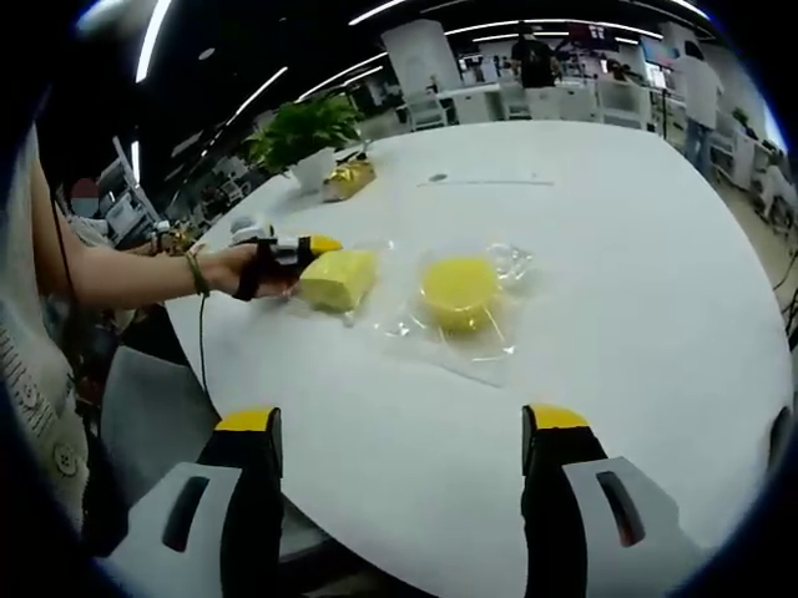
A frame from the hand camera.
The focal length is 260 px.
[INFO] the yellow silicone block at (337, 280)_width: 10.4cm
[INFO] more remote of the potted plant at (303, 136) and the yellow silicone block at (337, 280): the potted plant
